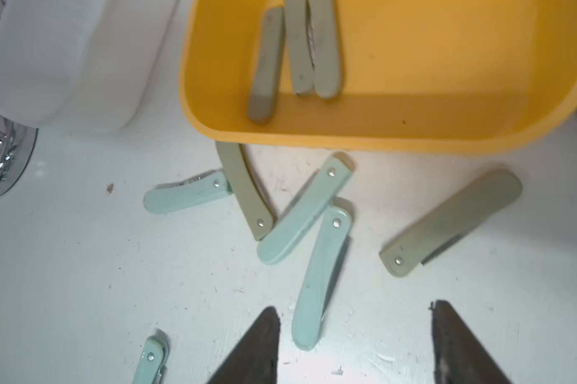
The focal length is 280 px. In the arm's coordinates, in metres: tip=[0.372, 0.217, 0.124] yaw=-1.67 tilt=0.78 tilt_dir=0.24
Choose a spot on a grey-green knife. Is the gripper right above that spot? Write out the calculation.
Grey-green knife: at (451, 222)
Spot straight below the gripper: (383, 277)
Error right in the image ≈ 0.046 m
Error up in the image ≈ 0.033 m
Image right, in the arm's axes = (cos(yaw), sin(yaw)) = (cos(-1.67), sin(-1.67)) = (-0.099, -0.995)
Image up, in the arm's axes = (-sin(yaw), cos(yaw)) = (0.995, -0.099)
Move = error right * image right + error up * image up = 0.046 * (-0.099, -0.995) + 0.033 * (0.995, -0.099) = (0.028, -0.049) m
Target = tip + move = (0.372, 0.217) + (0.028, -0.049) = (0.400, 0.168) m
Length of the move = sqrt(0.028^2 + (-0.049)^2) = 0.056 m
Lined up (within 0.02 m)? 0.056 >= 0.02, so no
